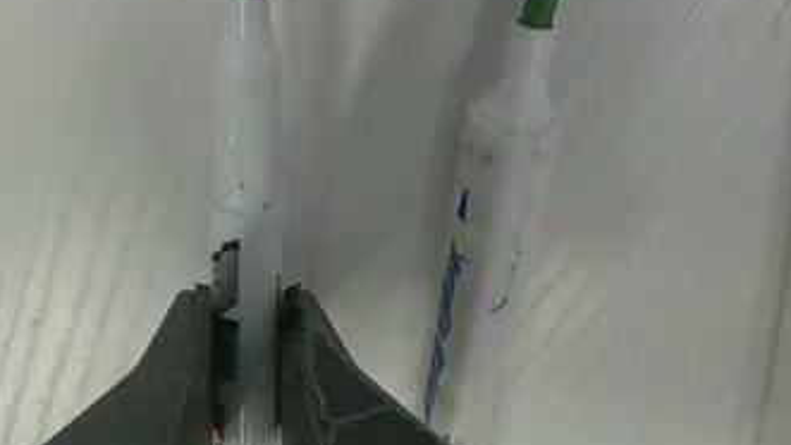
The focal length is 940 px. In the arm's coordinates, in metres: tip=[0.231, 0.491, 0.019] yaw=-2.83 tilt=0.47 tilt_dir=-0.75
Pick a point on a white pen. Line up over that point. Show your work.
White pen: at (244, 211)
Spot straight below the gripper: (251, 302)
Gap right in the picture: about 0.002 m
Gap up in the picture: about 0.023 m
Picture right, in the arm's axes = (cos(yaw), sin(yaw)) = (cos(-2.83), sin(-2.83)) = (-0.952, -0.307)
Picture up, in the arm's axes = (-sin(yaw), cos(yaw)) = (0.307, -0.952)
Move = gap right * picture right + gap up * picture up = 0.002 * (-0.952, -0.307) + 0.023 * (0.307, -0.952) = (0.005, -0.023) m
New position = tip + move = (0.231, 0.491) + (0.005, -0.023) = (0.236, 0.468) m
Distance to move = sqrt(0.005^2 + (-0.023)^2) = 0.024 m
Already lined up (within 0.02 m)? 0.024 >= 0.02, so no
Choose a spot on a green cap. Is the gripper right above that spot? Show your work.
Green cap: at (541, 1)
Spot straight below the gripper: (251, 302)
Gap right in the picture: about 0.037 m
Gap up in the picture: about 0.053 m
Picture right, in the arm's axes = (cos(yaw), sin(yaw)) = (cos(-2.83), sin(-2.83)) = (-0.952, -0.307)
Picture up, in the arm's axes = (-sin(yaw), cos(yaw)) = (0.307, -0.952)
Move = gap right * picture right + gap up * picture up = 0.037 * (-0.952, -0.307) + 0.053 * (0.307, -0.952) = (-0.019, -0.062) m
New position = tip + move = (0.231, 0.491) + (-0.019, -0.062) = (0.212, 0.429) m
Distance to move = sqrt((-0.019)^2 + (-0.062)^2) = 0.065 m
Lined up (within 0.02 m)? 0.065 >= 0.02, so no
